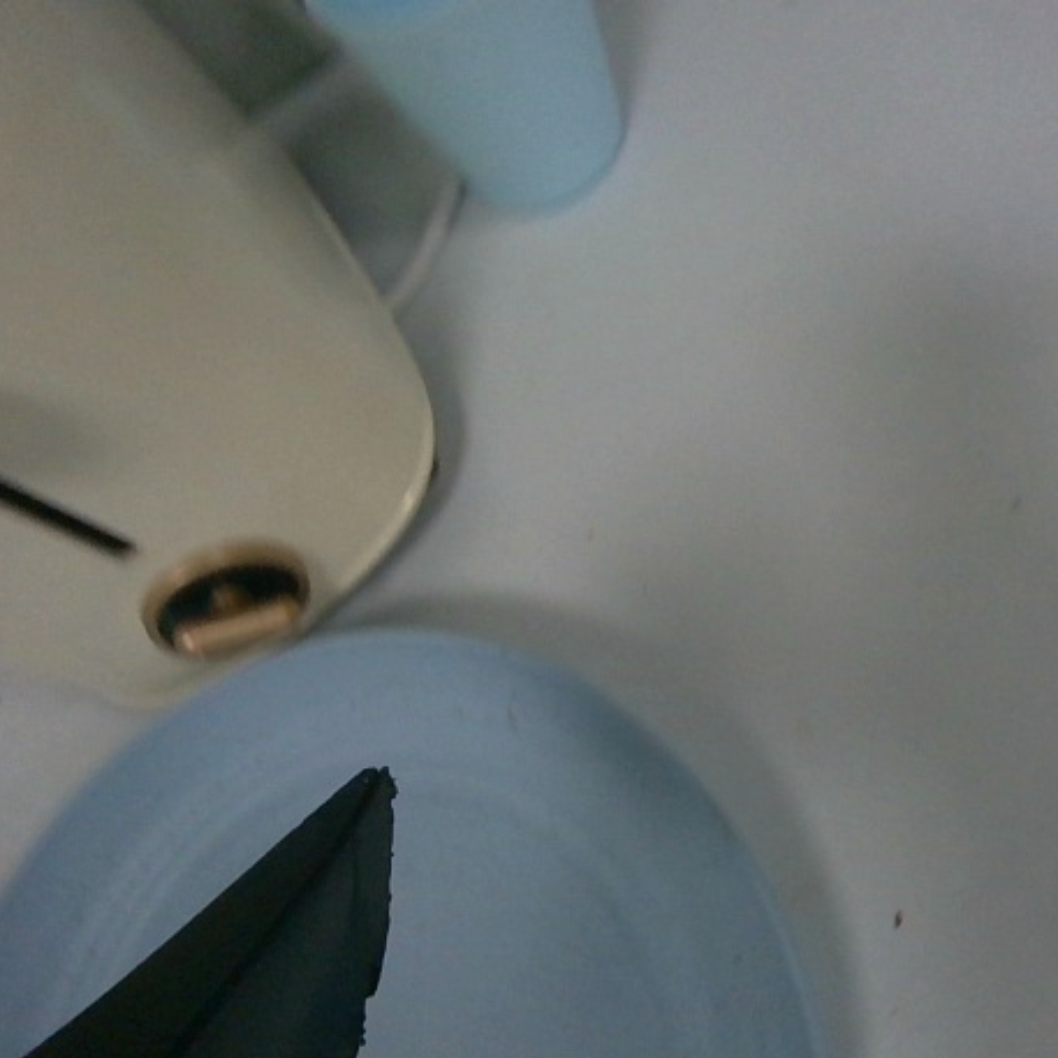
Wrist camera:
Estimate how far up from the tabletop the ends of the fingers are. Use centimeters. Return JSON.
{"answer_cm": 12.6}
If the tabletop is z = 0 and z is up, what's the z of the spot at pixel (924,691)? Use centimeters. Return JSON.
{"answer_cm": 0.0}
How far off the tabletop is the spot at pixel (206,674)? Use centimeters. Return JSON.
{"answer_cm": 3.1}
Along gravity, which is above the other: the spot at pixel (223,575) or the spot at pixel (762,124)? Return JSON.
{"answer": "spot at pixel (223,575)"}
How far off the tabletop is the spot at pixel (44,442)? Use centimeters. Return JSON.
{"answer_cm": 11.2}
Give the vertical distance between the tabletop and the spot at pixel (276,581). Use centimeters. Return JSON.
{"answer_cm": 4.5}
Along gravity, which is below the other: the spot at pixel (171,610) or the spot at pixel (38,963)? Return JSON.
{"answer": "spot at pixel (38,963)"}
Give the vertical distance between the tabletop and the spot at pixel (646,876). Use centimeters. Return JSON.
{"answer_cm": 1.5}
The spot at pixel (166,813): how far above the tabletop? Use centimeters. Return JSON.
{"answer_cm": 2.4}
